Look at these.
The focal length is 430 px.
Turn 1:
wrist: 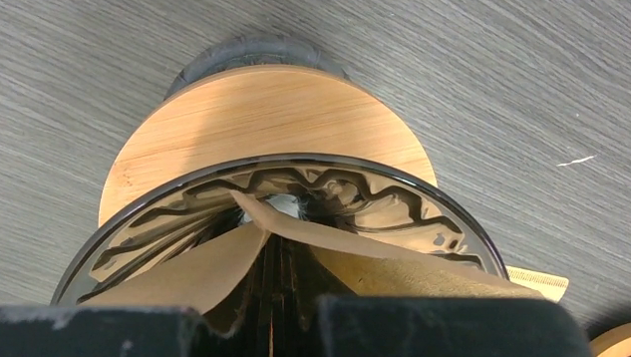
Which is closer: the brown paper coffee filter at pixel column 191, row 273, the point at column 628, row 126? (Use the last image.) The brown paper coffee filter at pixel column 191, row 273
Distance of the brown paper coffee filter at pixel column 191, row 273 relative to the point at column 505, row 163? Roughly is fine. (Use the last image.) 247 mm
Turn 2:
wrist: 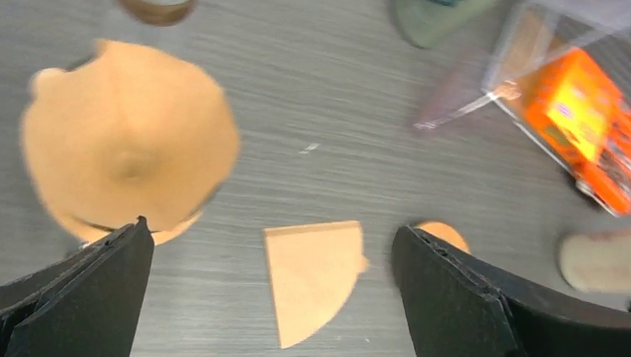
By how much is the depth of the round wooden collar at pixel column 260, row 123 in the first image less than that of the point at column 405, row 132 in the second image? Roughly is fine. 416 mm
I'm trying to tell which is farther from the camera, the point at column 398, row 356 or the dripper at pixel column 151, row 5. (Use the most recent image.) The point at column 398, row 356
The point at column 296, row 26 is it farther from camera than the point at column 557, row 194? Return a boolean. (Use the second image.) False
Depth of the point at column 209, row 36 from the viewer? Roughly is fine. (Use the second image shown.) 455 mm
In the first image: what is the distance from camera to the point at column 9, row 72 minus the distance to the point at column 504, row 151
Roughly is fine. -65 mm
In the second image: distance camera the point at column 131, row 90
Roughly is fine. 237 mm
